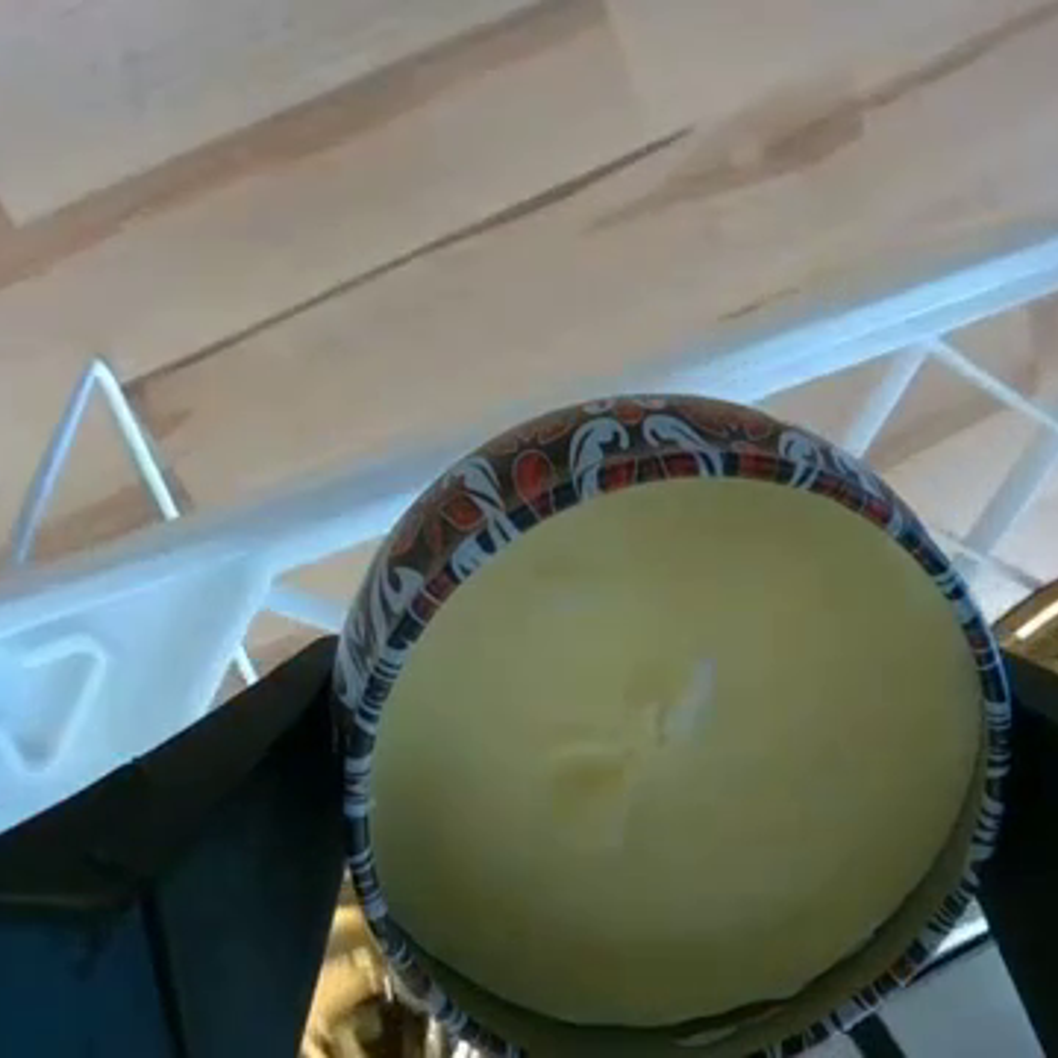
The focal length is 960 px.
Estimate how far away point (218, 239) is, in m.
0.242
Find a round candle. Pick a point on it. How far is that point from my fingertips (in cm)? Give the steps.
Where the fingertips would meet: at (662, 691), depth ≈ 10.9 cm
Round candle: at (668, 736), depth ≈ 8.6 cm
Forward = object depth − fingertip depth = 8.6 − 10.9 = -2.3 cm
Right of the fingertips ≈ -0.2 cm
Down from the fingertips ≈ 0.0 cm
Straight-line distance = √(forward² + right² + down²) = √((-2.3)² + (-0.2)² + 0.0²) = 2.3 cm
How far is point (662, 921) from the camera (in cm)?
9.0
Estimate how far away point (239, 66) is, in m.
0.227
